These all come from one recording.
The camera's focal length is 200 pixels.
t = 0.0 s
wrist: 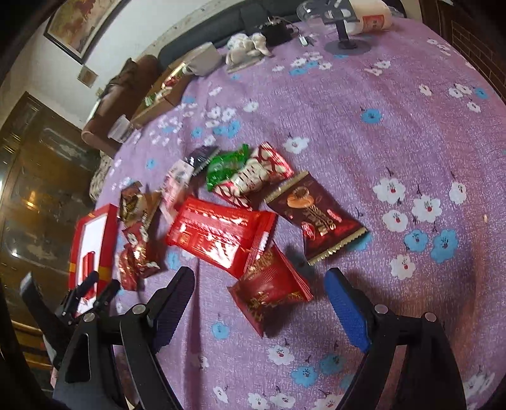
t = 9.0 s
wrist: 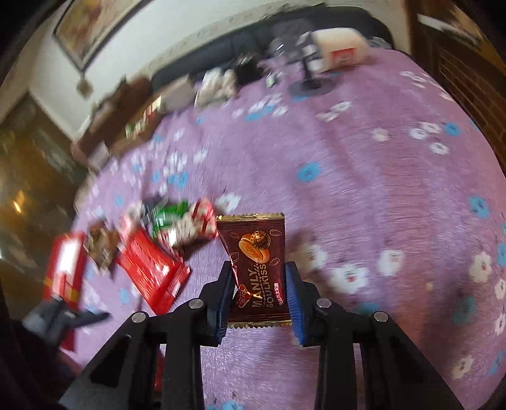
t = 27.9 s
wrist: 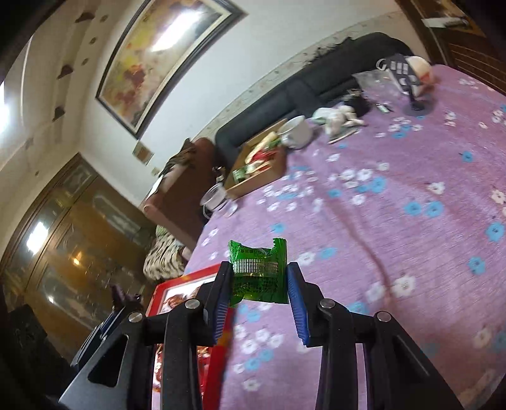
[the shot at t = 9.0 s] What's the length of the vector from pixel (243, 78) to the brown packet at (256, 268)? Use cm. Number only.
39.6
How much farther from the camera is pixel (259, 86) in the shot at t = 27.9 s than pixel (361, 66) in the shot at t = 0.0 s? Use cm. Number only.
120.5
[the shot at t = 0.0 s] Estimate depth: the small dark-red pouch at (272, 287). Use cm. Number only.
12.2
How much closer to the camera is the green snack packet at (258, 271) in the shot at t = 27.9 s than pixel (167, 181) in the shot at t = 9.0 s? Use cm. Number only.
14.7
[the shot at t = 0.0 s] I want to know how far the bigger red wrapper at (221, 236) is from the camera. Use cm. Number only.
17.1
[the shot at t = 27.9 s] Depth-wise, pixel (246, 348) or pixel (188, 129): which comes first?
pixel (246, 348)
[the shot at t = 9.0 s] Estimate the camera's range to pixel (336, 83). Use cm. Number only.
23.9
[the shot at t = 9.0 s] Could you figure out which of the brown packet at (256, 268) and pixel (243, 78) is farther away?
pixel (243, 78)
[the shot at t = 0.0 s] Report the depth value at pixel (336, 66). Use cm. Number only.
19.5
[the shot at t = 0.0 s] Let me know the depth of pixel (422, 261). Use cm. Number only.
9.8
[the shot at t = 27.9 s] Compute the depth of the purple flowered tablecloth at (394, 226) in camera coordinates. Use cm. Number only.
18.9
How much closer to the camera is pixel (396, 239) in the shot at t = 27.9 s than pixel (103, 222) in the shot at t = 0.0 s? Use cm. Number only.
16.1
